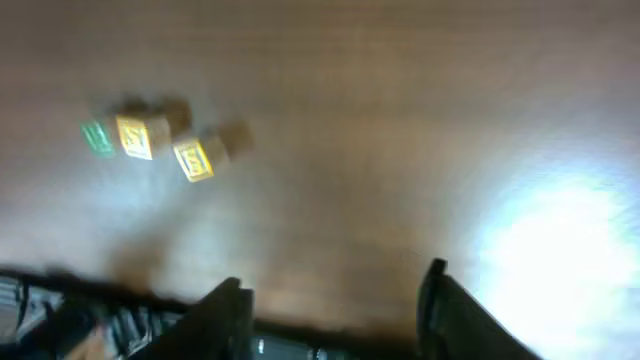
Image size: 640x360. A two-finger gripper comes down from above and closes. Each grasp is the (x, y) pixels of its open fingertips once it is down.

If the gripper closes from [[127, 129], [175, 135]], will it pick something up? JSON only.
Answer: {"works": true}

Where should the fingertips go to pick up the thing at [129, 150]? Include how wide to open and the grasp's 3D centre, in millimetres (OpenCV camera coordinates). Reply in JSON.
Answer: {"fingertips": [[140, 102], [165, 160]], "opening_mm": 64, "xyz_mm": [-172, -49, 338]}

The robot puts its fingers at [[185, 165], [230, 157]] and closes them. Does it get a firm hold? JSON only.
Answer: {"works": true}

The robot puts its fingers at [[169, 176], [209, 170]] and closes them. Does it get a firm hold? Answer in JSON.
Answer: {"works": false, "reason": "finger_hits_object"}

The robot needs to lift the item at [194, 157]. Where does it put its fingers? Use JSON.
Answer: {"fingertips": [[182, 119], [225, 185]]}

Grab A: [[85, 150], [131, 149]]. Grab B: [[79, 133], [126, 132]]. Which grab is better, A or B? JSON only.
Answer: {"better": "B", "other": "slips"}

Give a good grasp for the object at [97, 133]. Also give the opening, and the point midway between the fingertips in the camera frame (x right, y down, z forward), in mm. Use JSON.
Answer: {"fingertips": [[94, 115], [113, 156]], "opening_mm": 48, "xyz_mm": [-239, -47, 361]}

